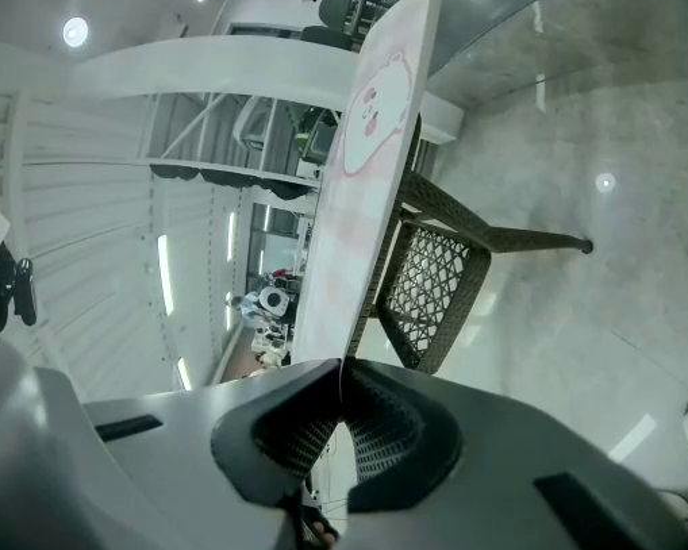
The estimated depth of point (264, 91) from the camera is 30.5 in.
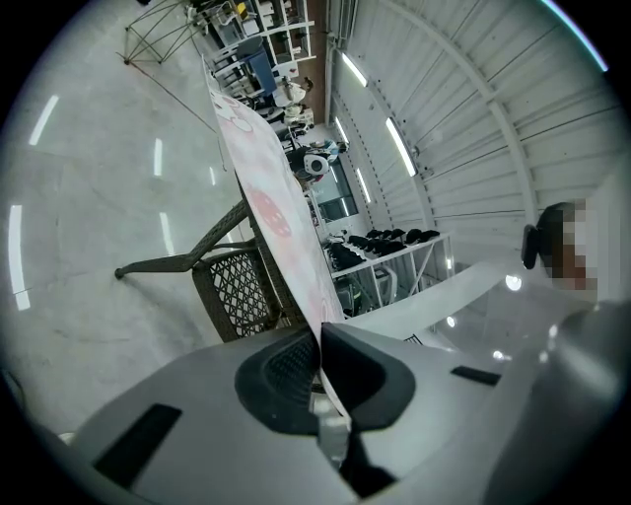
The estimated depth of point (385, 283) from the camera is 51.8 in.
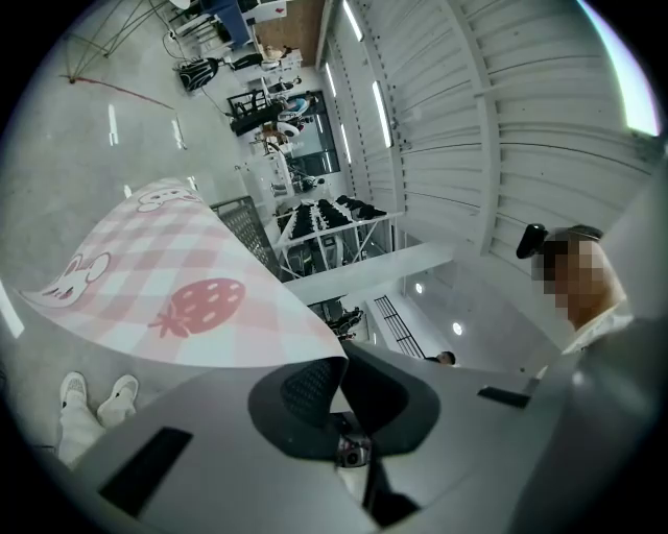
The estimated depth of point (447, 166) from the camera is 66.2 in.
